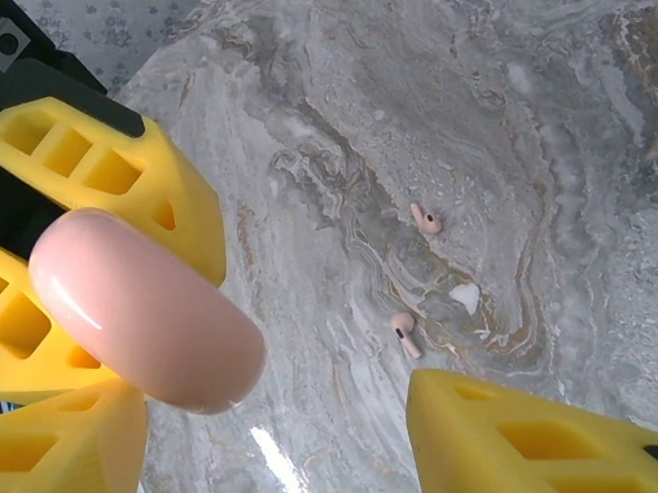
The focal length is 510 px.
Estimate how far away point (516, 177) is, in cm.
36.3
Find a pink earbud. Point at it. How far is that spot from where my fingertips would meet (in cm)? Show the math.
Where the fingertips would meet: at (275, 395), depth: about 9.4 cm
Pink earbud: at (402, 321), depth: about 35.1 cm
Forward = object depth - fingertip depth = 35.1 - 9.4 = 25.7 cm
Right of the fingertips: about 9.0 cm
Down from the fingertips: about 4.6 cm
Distance = sqrt(forward^2 + right^2 + down^2) = sqrt(25.7^2 + 9.0^2 + 4.6^2) = 27.6 cm
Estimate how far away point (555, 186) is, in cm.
34.6
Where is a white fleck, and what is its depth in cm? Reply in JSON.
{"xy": [468, 294], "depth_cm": 34.6}
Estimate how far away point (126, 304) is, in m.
0.079
